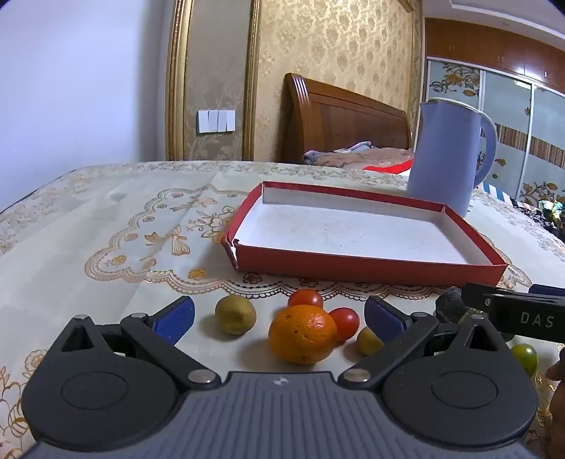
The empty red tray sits 0.227 meters from the camera.
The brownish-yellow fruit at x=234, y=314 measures 0.029 meters across.
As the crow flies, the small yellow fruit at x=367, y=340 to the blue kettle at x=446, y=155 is 0.422 meters.
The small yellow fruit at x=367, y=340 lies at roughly 0.163 meters from the camera.
